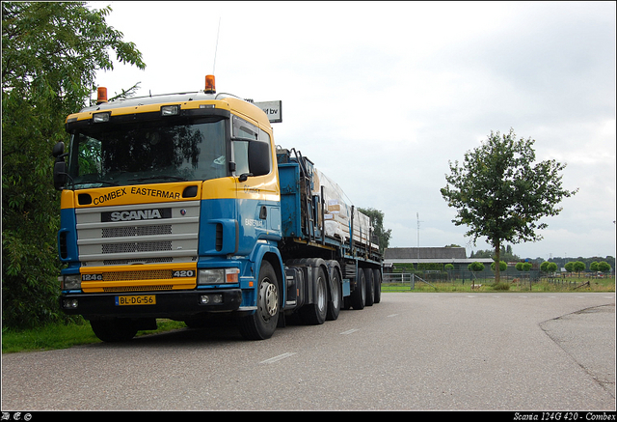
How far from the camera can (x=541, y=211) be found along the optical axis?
3612 centimetres

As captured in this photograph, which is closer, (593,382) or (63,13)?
(593,382)

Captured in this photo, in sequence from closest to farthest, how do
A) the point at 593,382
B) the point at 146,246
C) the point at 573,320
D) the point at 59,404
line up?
the point at 59,404, the point at 593,382, the point at 146,246, the point at 573,320

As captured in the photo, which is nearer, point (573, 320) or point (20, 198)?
point (20, 198)

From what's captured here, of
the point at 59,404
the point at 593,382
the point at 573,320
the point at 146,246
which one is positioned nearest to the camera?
the point at 59,404

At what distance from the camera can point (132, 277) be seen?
27.7 ft

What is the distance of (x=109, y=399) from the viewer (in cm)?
504

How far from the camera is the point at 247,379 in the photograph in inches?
233

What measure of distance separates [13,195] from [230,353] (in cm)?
510

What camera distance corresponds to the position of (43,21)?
440 inches

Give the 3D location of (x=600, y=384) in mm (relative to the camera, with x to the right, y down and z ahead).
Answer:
(2705, 1610, 5828)

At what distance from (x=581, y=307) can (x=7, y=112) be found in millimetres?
16158

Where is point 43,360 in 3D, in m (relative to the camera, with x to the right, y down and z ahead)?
(-3.14, 1.77, 7.46)

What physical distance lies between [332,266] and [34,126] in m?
6.64

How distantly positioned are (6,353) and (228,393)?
14.9 ft

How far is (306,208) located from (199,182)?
393 cm

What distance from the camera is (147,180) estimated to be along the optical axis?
27.7 feet

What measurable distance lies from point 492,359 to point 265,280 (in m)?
3.61

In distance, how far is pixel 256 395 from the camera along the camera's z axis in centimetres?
518

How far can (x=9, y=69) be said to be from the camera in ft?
35.4

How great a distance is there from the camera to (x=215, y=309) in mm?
8242

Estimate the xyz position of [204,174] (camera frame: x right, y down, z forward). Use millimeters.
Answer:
(-1383, -489, 8383)

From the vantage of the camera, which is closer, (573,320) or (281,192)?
(281,192)
